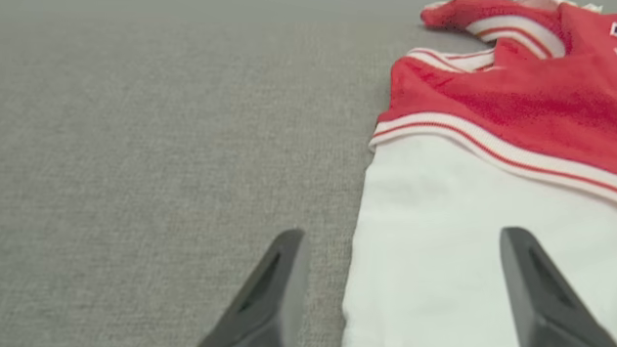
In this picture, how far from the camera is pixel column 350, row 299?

About 6.1 inches from the camera.

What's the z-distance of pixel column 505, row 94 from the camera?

Depth: 8.6 inches.

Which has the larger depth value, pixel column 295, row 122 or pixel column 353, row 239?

The farther one is pixel column 295, row 122.

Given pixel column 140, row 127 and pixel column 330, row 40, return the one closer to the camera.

Pixel column 140, row 127.

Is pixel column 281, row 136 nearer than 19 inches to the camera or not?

yep

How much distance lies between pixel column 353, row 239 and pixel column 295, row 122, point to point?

roughly 3.4 inches

